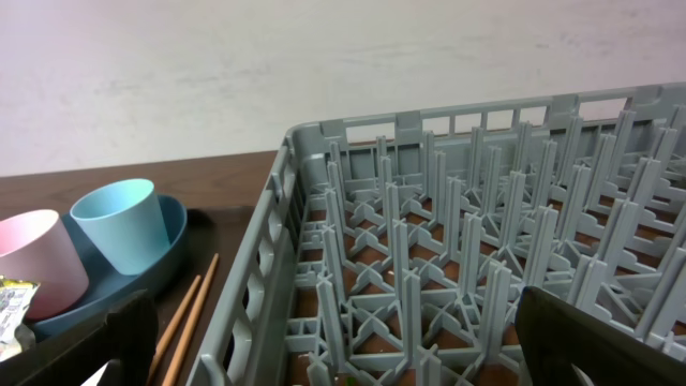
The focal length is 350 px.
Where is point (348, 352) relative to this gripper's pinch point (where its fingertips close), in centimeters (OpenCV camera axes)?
(0.7, 8.5, 16.3)

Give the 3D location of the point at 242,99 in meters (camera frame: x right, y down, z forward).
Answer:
(-0.161, -0.153, 0.577)

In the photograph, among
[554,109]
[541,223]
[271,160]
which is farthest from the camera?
[271,160]

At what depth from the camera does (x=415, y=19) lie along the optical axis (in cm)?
50.5

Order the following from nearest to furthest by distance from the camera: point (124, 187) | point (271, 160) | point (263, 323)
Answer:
point (263, 323) < point (124, 187) < point (271, 160)

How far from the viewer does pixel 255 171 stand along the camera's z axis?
1.841ft

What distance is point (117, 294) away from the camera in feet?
1.004

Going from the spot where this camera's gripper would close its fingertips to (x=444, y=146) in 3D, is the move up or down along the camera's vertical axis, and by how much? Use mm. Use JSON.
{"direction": "up", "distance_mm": 90}

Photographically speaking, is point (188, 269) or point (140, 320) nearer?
point (140, 320)

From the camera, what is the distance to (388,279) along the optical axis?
1.063 ft

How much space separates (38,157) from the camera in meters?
0.658

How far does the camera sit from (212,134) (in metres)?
0.613

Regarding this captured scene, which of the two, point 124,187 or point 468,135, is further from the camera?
point 468,135

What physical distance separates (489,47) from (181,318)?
0.535 m

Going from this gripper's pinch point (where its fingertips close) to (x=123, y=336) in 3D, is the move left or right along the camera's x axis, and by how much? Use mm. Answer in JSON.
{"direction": "left", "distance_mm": 47}

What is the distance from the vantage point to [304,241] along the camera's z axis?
14.83 inches

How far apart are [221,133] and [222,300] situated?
467mm

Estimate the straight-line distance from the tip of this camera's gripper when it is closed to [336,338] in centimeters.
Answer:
16.9

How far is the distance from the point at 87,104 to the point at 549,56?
0.758 meters

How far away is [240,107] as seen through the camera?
23.01 inches

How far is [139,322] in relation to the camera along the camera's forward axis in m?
0.082

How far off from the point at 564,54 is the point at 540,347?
0.575 m

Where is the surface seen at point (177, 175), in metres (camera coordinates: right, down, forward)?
(-0.275, -0.028, 0.587)

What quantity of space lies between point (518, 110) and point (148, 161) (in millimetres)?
618

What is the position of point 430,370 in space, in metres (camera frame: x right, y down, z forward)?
(0.059, 0.117, 0.227)

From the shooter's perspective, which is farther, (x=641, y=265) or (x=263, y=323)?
(x=641, y=265)

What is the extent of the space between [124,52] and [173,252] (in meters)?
0.383
